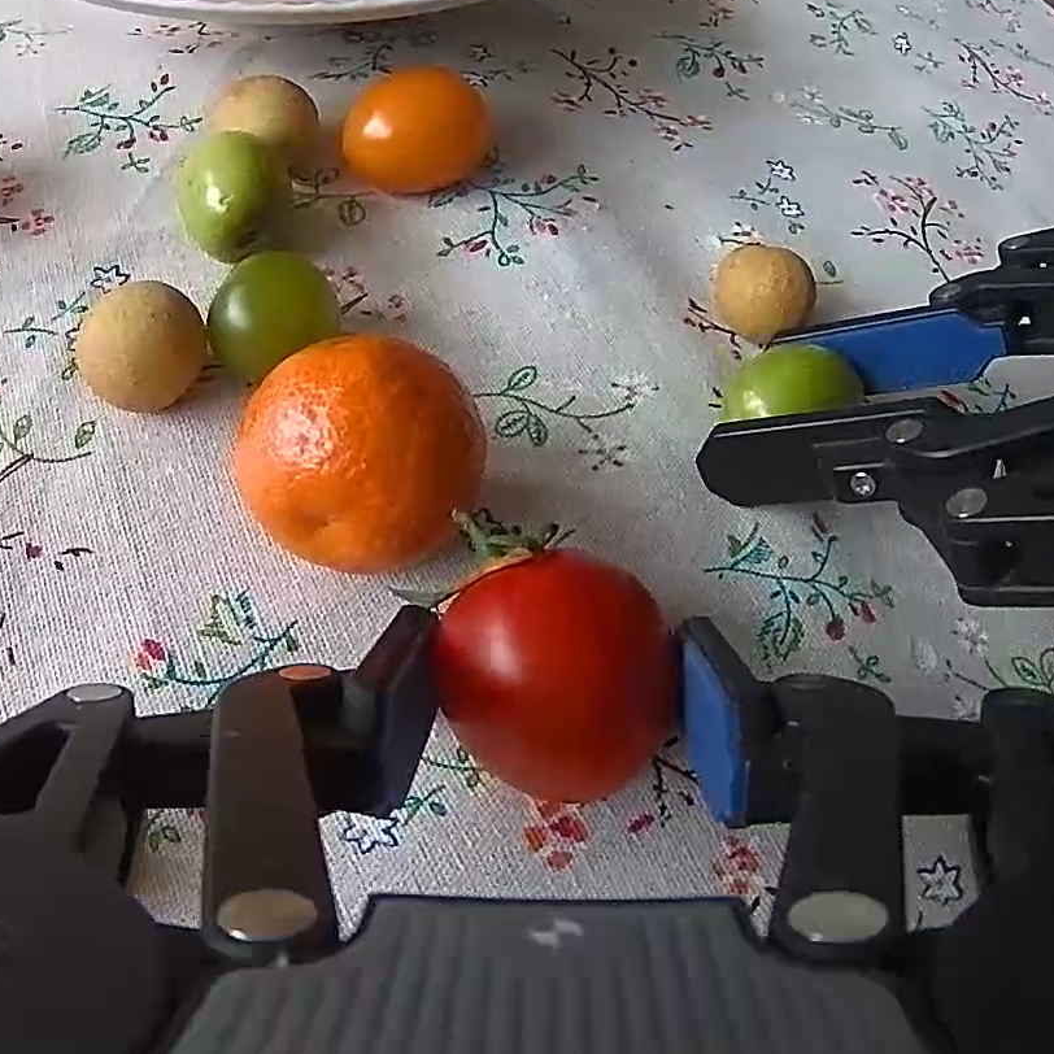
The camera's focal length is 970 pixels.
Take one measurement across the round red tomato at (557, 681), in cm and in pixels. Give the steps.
Physical size ≈ 3.8 cm
Edge pixels: (531, 552), (582, 804)
Size in pixels = √((582 − 531)² + (804 − 552)²) = 257 px
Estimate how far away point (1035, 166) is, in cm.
33.3
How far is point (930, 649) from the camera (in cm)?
18.4
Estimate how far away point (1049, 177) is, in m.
0.332
